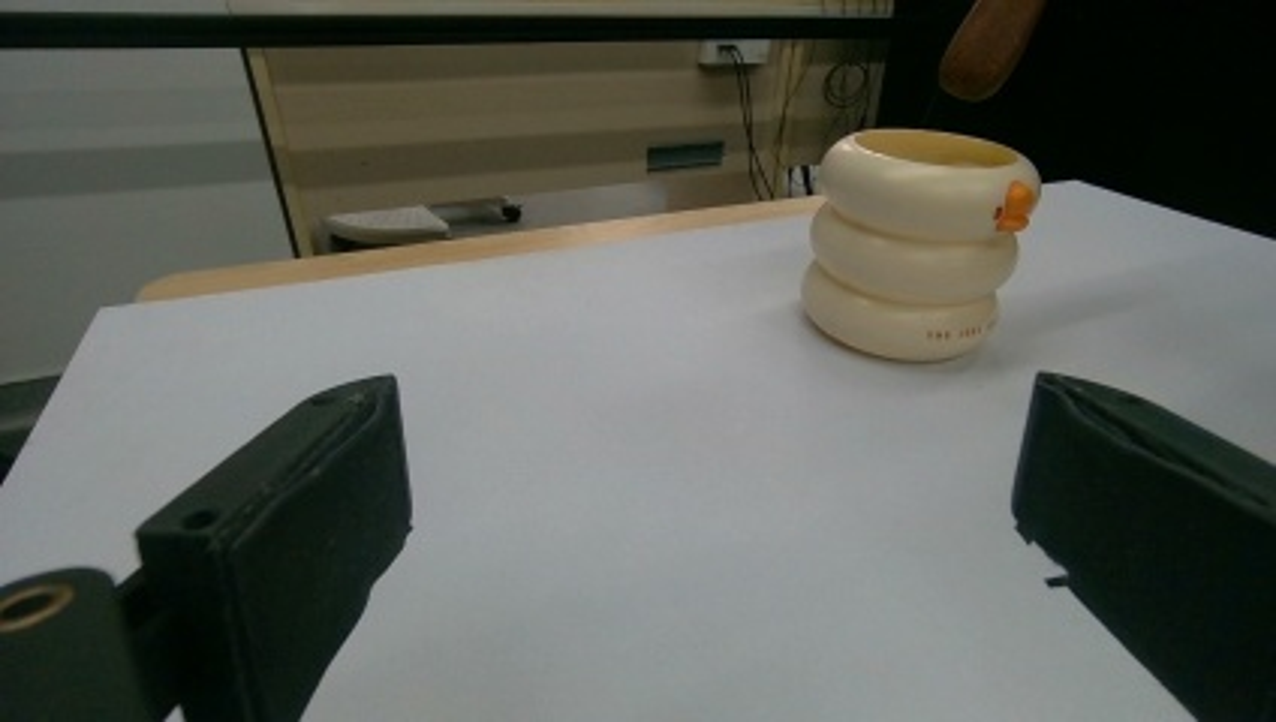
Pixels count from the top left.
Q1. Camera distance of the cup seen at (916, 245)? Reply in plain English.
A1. It's about 30.5 cm away.

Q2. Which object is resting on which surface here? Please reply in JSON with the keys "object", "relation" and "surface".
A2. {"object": "cream cup", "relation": "on", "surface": "white tabletop"}

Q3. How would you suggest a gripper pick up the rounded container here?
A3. Open the fingers wide, close them gently around its sides, and keep it upright.

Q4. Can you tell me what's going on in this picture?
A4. Two dark gripper fingers reach over a white tabletop where a cream-coloured, ring-shaped cup with an orange decoration stands, with a beige wall and cables behind.

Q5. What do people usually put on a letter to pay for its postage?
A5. A stamp

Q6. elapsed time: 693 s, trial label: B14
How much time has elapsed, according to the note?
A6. 693 s

